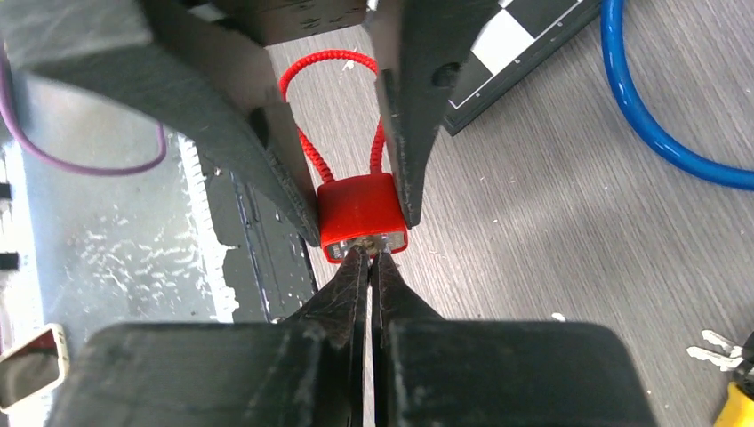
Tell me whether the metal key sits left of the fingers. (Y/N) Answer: N
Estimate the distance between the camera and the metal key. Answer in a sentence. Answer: Judging by eye, the metal key is 9.2 inches from the camera.
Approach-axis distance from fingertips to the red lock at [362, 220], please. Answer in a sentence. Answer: The gripper's remaining advance to be level with the red lock at [362, 220] is 0.4 inches.
